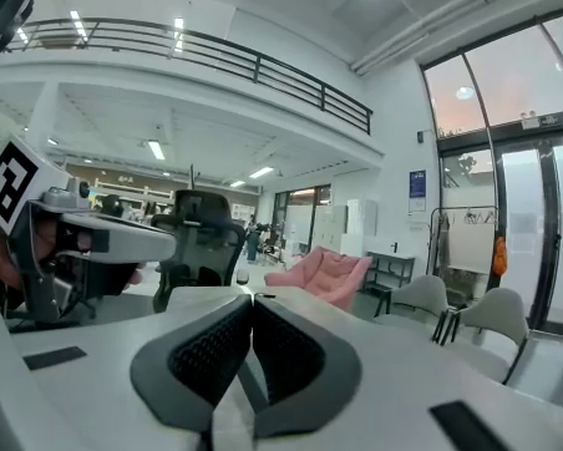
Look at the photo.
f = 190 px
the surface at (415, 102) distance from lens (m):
2.6
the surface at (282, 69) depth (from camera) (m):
2.3
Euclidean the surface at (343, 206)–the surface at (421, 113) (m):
2.2
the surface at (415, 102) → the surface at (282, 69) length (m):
2.4
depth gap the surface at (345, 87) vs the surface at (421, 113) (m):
0.5
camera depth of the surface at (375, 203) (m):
3.5
